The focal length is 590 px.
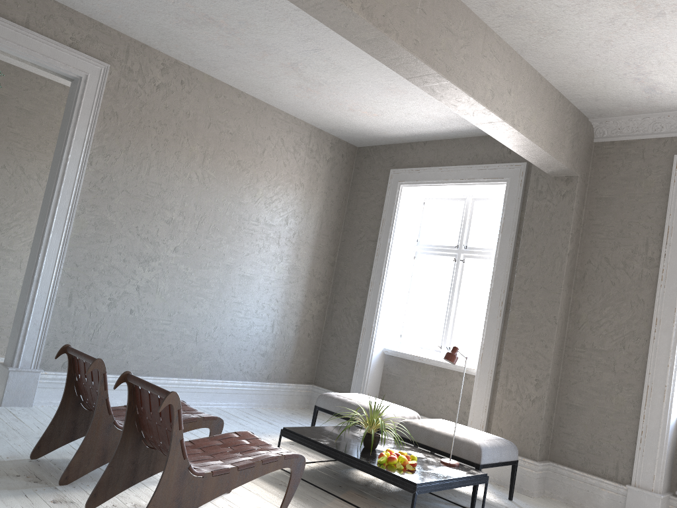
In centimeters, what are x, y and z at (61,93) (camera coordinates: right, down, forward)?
(-364, -193, 706)

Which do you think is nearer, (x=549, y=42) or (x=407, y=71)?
(x=407, y=71)

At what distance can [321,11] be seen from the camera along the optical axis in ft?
10.2

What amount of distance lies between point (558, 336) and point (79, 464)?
148 inches

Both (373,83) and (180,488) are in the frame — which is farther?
(373,83)

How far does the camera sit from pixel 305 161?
22.4 feet

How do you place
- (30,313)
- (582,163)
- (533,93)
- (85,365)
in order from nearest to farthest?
(85,365) → (533,93) → (30,313) → (582,163)

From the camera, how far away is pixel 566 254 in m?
5.08

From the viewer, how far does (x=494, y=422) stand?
5.22 m

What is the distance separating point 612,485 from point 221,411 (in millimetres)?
3706

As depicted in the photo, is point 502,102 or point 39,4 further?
point 39,4

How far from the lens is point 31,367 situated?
481cm

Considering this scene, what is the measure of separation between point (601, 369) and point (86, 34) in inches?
204

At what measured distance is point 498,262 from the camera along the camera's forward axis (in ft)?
18.7

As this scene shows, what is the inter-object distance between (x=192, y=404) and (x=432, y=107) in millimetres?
3795

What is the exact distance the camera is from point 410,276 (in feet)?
22.8

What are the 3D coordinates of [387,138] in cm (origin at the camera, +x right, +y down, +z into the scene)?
(28, -135, 686)

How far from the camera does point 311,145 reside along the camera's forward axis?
689 cm

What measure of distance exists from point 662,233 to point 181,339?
14.7 ft

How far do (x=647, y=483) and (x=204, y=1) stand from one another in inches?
195

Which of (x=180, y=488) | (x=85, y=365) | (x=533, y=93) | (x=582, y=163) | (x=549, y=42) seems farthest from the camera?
(x=582, y=163)

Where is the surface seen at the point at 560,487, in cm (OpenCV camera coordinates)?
(165, 195, 491)

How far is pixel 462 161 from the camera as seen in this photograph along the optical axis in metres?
6.29
